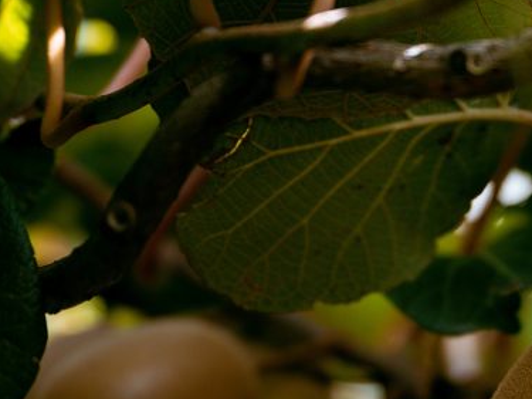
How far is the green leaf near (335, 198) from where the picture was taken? 0.632 metres
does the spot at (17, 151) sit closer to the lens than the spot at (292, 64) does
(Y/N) N
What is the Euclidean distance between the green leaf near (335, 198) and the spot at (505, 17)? 0.079 metres
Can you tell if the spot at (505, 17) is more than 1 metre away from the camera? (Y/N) N
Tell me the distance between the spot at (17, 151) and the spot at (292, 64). 0.192 metres
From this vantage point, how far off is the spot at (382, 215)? 0.647 metres
